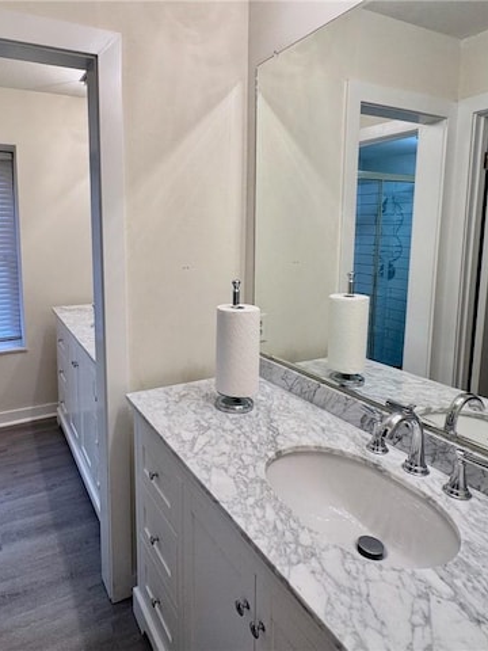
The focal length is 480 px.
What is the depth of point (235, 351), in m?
1.53
